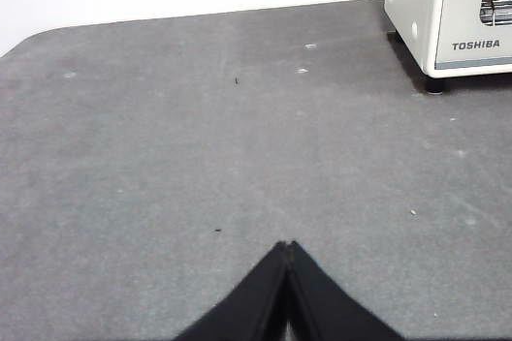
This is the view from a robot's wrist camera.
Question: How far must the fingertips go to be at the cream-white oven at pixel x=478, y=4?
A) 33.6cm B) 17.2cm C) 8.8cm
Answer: A) 33.6cm

